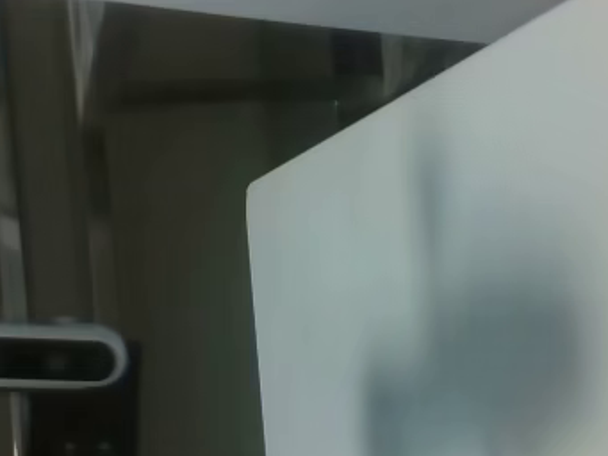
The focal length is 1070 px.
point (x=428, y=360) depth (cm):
47.9
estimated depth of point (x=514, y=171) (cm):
40.7
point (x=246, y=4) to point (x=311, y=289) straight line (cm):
26.9
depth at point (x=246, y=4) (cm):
41.3
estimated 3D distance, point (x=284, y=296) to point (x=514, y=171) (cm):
32.5
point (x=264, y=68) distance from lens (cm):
153.2
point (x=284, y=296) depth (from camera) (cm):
71.0
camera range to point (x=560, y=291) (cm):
37.6
